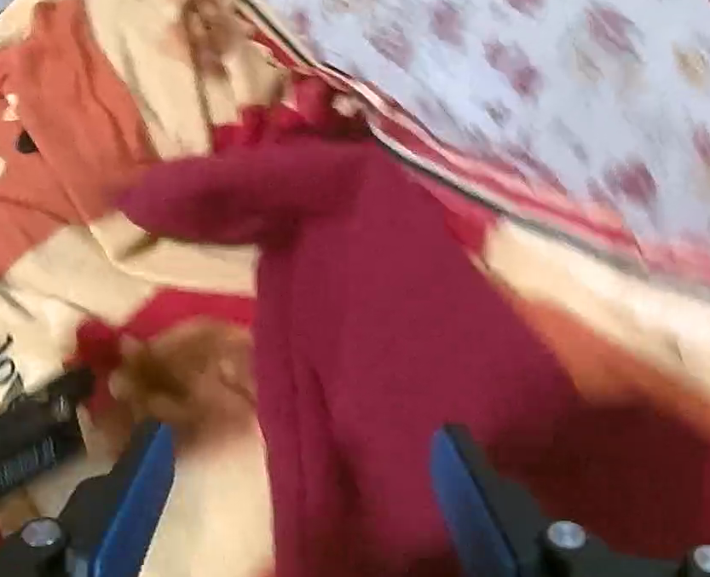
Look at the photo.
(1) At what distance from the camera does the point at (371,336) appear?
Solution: about 218 mm
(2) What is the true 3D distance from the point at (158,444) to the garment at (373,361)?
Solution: about 113 mm
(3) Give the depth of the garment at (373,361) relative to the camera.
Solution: about 206 mm
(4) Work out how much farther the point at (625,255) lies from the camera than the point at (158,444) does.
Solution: about 171 mm
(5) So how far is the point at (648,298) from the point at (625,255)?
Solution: about 29 mm
